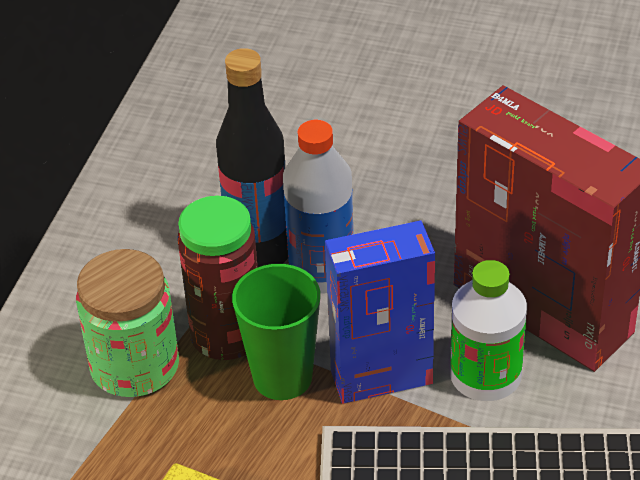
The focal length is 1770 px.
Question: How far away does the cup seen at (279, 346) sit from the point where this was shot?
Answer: 147 centimeters

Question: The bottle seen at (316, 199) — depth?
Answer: 153 centimeters

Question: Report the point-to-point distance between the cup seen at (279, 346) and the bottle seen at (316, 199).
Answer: 14 centimeters

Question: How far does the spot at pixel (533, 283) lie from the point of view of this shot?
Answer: 153 centimeters

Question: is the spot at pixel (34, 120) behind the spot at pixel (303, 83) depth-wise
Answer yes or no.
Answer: Yes

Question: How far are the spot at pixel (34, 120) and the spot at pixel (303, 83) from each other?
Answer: 143 centimeters

